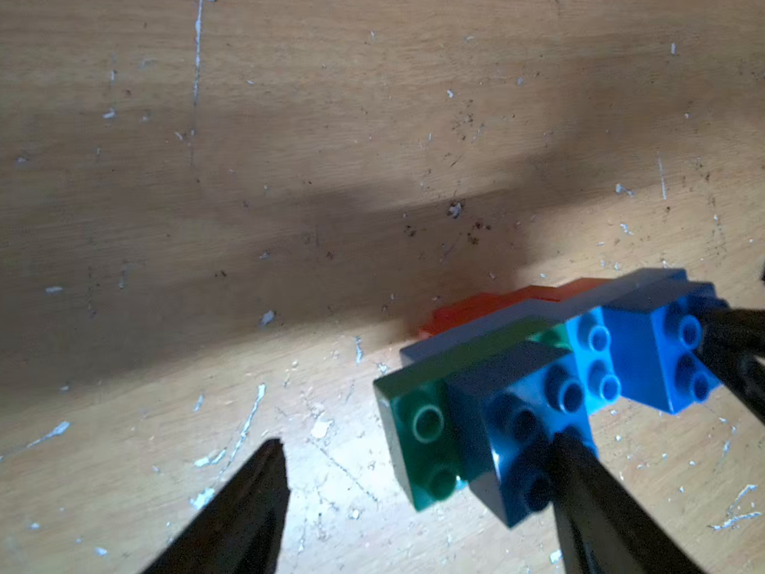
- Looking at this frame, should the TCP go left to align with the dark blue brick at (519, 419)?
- no
